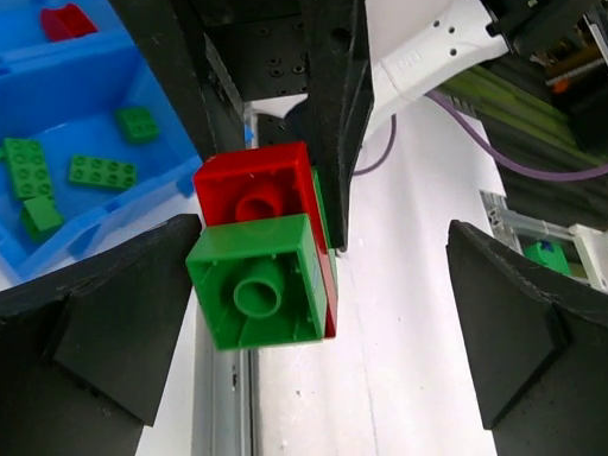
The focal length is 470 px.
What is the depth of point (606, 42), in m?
0.687
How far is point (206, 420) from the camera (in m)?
0.442
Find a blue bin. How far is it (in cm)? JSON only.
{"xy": [26, 88], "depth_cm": 40.2}
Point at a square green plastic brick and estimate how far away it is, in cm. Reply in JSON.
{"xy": [253, 270], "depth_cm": 12.4}
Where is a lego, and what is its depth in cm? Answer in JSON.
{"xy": [138, 125], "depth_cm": 52.4}
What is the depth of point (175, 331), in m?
0.131
